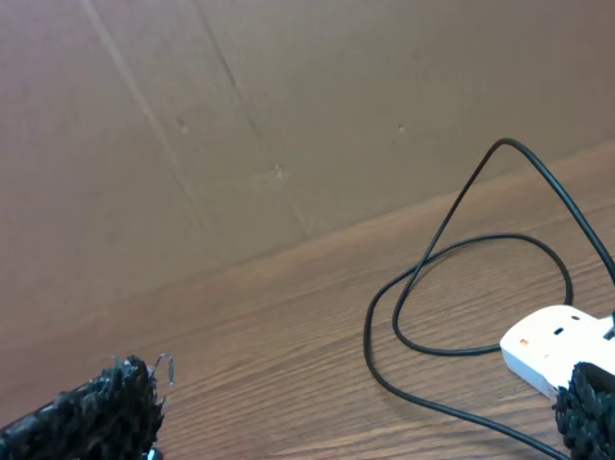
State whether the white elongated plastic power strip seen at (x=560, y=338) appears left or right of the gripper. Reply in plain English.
Confirmed: right.
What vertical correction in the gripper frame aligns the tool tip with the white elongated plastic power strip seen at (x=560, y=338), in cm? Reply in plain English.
You'd move 11.8 cm down.
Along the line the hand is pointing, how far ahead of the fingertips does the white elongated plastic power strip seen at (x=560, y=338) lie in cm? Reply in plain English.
About 16.1 cm, forward only.
